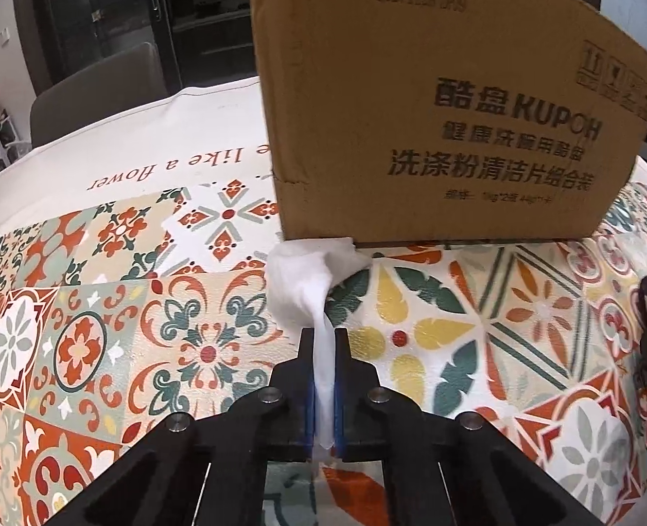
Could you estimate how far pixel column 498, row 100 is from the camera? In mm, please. Roughly 95 mm.
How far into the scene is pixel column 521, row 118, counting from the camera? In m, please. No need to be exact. Roughly 0.10 m.
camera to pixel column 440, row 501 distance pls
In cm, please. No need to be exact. Roughly 4 cm.
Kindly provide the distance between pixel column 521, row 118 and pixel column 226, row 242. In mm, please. Roughly 175 mm.
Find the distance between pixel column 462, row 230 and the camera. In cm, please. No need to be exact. Roughly 16 cm.
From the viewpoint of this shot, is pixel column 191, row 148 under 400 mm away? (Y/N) Y.
